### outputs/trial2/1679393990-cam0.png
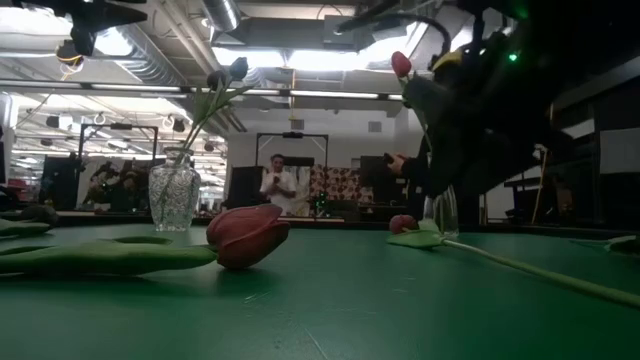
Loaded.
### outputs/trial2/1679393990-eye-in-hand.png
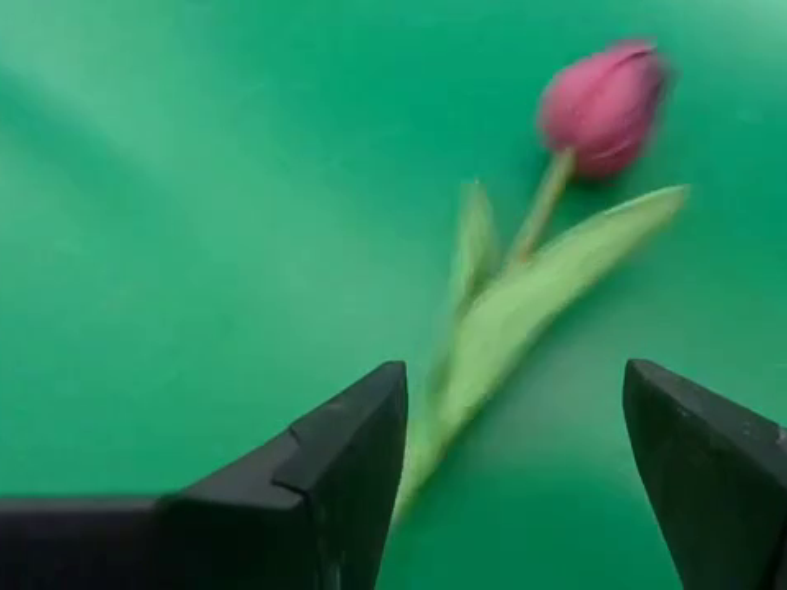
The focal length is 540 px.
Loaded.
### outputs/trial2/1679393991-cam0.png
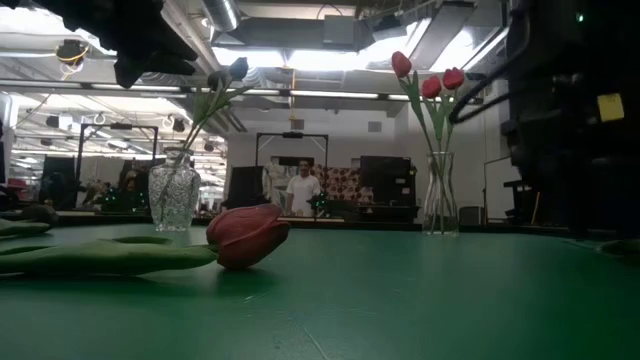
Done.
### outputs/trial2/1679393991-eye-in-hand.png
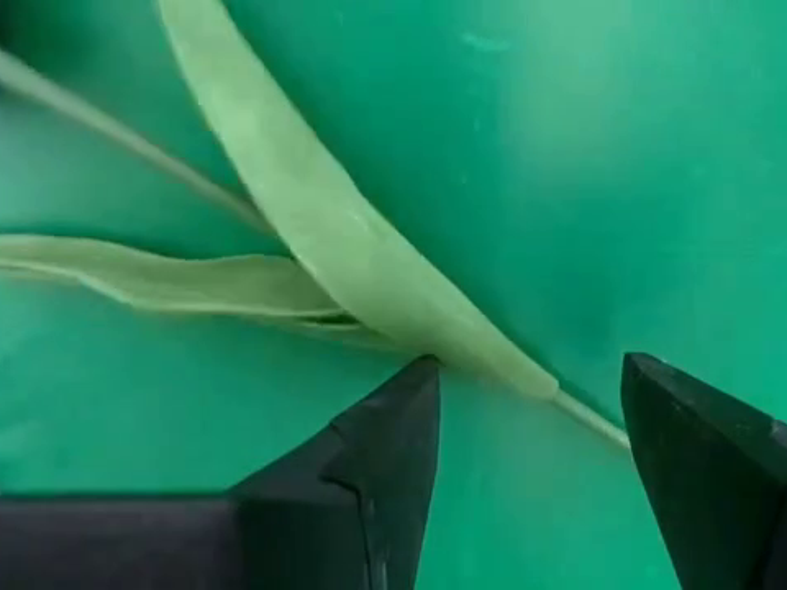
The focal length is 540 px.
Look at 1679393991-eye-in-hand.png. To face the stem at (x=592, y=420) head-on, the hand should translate 19 mm right and 19 mm down.
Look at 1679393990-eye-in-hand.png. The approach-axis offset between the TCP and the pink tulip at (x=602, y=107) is 81 mm.
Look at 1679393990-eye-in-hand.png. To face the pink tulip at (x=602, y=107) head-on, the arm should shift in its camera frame up.
